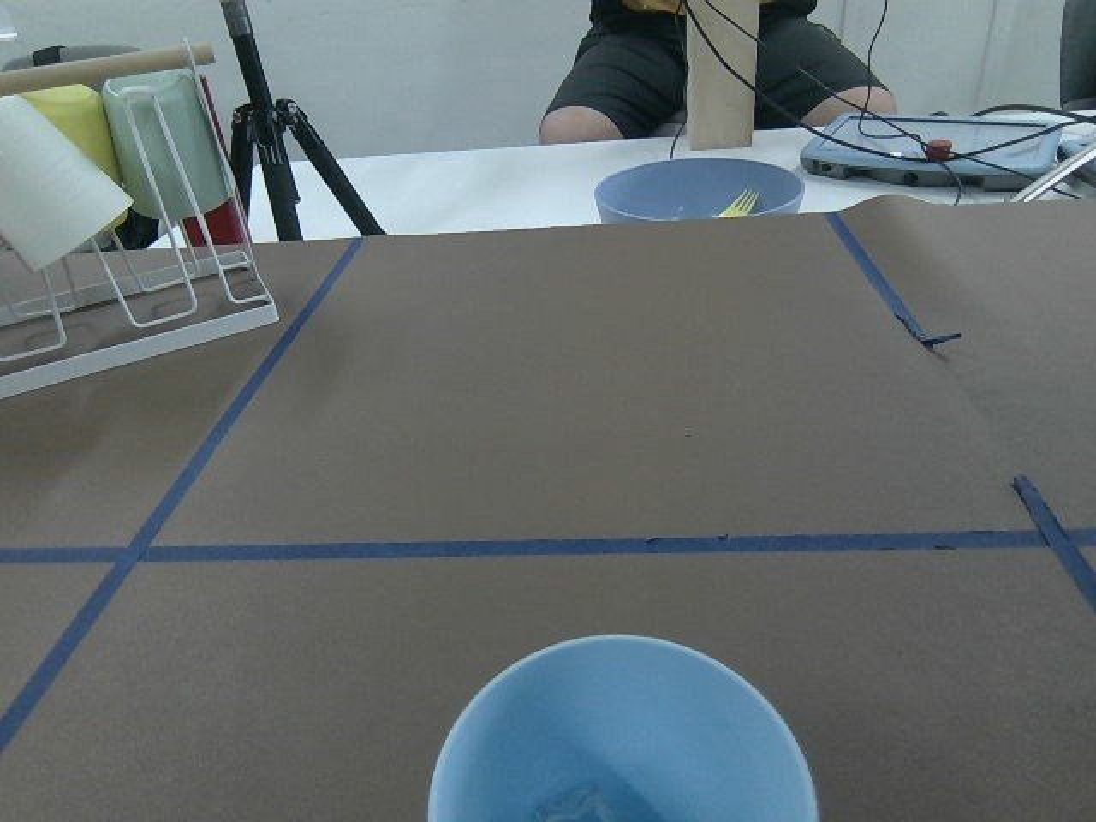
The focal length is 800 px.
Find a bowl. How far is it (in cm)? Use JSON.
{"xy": [690, 187], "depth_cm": 83.5}
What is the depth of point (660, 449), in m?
0.402
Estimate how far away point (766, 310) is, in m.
0.521
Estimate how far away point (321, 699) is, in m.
0.290
